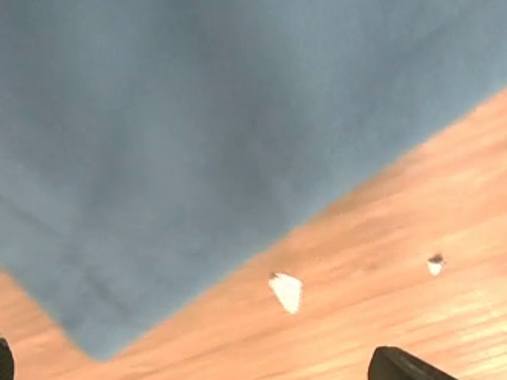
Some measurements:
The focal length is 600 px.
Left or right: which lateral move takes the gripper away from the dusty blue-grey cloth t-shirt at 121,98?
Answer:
right
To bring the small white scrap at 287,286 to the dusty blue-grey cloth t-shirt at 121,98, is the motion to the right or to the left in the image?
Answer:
left
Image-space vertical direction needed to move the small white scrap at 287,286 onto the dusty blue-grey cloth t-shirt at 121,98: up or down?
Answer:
up
